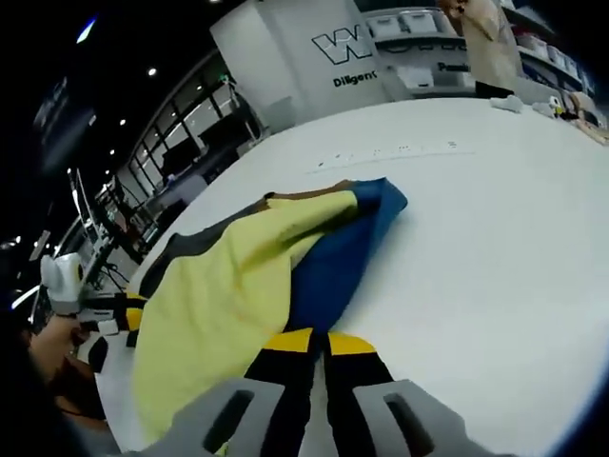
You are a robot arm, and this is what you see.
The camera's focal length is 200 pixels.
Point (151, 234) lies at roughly 300.4 centimetres from the camera.
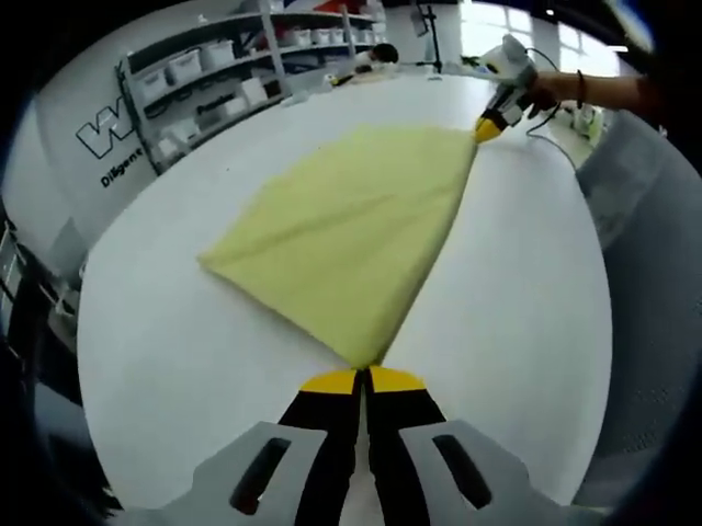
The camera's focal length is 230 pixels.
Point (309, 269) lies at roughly 17.4 centimetres from the camera.
